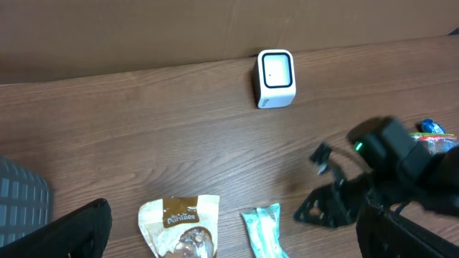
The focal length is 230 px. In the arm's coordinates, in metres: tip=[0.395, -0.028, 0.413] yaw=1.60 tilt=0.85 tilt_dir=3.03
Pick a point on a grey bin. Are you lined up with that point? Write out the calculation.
Grey bin: pixel (26, 193)
Spot straight below the gripper: (196, 220)
Gap right in the picture ~ -0.270 m
Gap up in the picture ~ 0.035 m
Picture right, in the arm's axes = (cos(yaw), sin(yaw)) = (cos(1.60), sin(1.60)) = (-0.029, 1.000)
Picture up, in the arm's axes = (-sin(yaw), cos(yaw)) = (-1.000, -0.029)
Move = gap right * picture right + gap up * picture up = -0.270 * (-0.029, 1.000) + 0.035 * (-1.000, -0.029) = (-0.027, -0.271) m
Goal = tip + move = (0.395, -0.028) + (-0.027, -0.271) = (0.368, -0.299) m
Distance to move = sqrt((-0.027)**2 + (-0.271)**2) = 0.272 m
Lined up (within 0.02 m)? 0.272 >= 0.02, so no
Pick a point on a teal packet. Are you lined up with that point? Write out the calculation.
Teal packet: pixel (262, 219)
Spot straight below the gripper: (196, 220)
Gap right in the picture ~ 0.135 m
Gap up in the picture ~ 0.004 m
Picture right, in the arm's axes = (cos(yaw), sin(yaw)) = (cos(1.60), sin(1.60)) = (-0.029, 1.000)
Picture up, in the arm's axes = (-sin(yaw), cos(yaw)) = (-1.000, -0.029)
Move = gap right * picture right + gap up * picture up = 0.135 * (-0.029, 1.000) + 0.004 * (-1.000, -0.029) = (-0.008, 0.135) m
Goal = tip + move = (0.395, -0.028) + (-0.008, 0.135) = (0.387, 0.107) m
Distance to move = sqrt((-0.008)**2 + 0.135**2) = 0.135 m
Lined up (within 0.02 m)? 0.135 >= 0.02, so no
